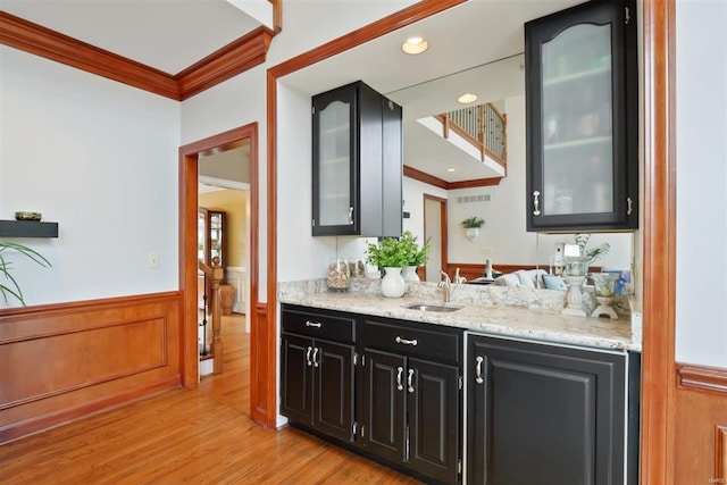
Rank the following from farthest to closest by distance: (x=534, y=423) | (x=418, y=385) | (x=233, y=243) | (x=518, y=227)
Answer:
(x=233, y=243), (x=518, y=227), (x=418, y=385), (x=534, y=423)

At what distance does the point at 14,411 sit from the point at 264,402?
1626 mm

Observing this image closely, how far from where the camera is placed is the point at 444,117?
2.74m

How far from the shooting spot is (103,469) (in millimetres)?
2094

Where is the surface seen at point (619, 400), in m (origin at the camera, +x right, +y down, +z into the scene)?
(0.98, 0.61, 1.39)

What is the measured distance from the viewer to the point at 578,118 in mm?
1732

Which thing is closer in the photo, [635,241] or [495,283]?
[635,241]

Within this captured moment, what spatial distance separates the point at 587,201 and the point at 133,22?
2992mm

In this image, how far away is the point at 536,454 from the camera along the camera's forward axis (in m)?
1.56

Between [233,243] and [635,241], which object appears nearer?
[635,241]

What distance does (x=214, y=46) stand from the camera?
9.00 ft

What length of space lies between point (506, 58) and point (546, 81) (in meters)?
0.49

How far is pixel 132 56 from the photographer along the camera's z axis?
2885 millimetres

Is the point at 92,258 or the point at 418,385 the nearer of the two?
the point at 418,385

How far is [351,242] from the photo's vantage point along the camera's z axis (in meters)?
3.05

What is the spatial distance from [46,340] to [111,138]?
5.25 ft

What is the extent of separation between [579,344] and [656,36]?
1.18 meters

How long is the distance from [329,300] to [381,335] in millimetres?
495

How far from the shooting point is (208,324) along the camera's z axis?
4.28m

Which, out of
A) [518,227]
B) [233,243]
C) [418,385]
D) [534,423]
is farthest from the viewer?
[233,243]

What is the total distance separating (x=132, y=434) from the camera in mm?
2496

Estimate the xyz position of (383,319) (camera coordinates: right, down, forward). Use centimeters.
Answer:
(11, 44, 206)

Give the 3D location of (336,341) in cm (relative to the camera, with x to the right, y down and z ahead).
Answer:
(-17, 62, 226)
